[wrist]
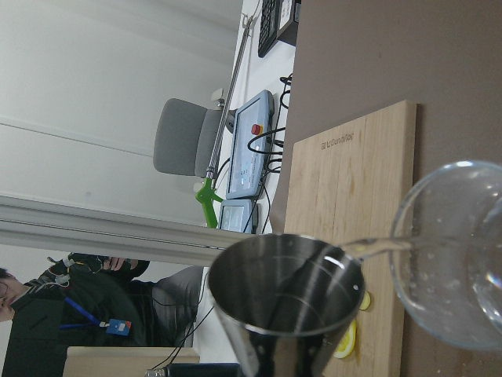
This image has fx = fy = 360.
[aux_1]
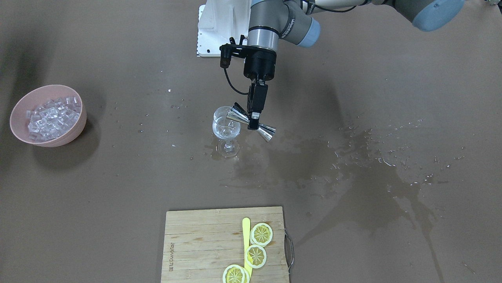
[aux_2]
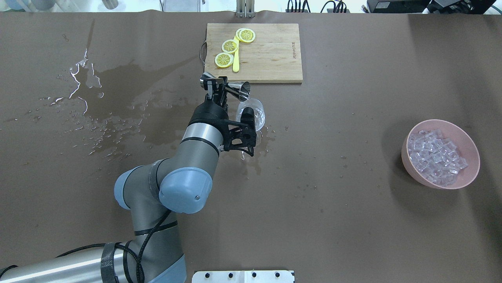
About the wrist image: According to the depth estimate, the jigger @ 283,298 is 20.8 cm from the camera.
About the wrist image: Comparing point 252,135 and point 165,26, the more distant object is point 165,26.
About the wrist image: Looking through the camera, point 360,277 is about 17.4 cm away.
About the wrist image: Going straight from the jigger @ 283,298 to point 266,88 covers 93.8 cm.
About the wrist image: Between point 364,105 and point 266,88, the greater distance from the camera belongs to point 266,88.
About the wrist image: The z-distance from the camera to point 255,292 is 20.8 cm.
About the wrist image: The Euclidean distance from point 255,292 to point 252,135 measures 85.3 cm.
